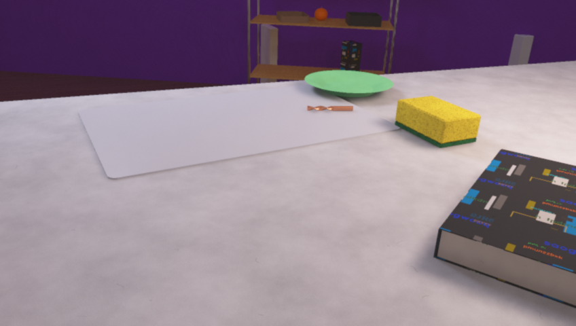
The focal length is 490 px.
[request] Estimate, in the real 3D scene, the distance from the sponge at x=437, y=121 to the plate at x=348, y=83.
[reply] 0.305m
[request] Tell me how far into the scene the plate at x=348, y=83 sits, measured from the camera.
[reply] 0.912m
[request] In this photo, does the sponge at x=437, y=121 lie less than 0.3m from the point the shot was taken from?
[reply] No
